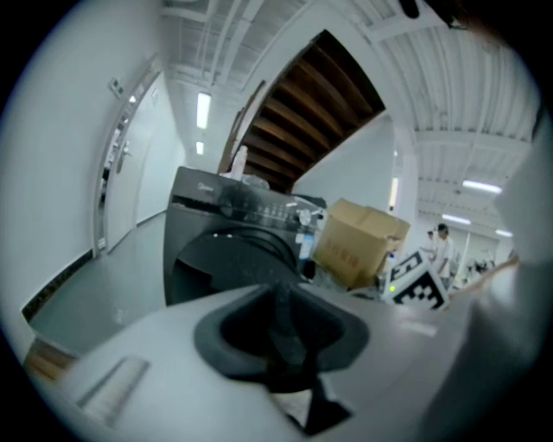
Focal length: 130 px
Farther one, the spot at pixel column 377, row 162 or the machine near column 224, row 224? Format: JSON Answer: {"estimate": "spot at pixel column 377, row 162"}
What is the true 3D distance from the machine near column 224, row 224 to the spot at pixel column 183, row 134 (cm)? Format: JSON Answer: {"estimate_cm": 389}
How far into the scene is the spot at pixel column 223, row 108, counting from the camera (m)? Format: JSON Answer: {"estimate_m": 1.82}
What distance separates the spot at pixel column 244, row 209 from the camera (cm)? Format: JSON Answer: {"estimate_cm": 41}
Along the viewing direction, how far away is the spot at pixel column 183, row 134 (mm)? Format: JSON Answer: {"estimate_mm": 2562}
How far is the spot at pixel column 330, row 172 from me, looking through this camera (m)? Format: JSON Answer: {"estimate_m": 1.87}
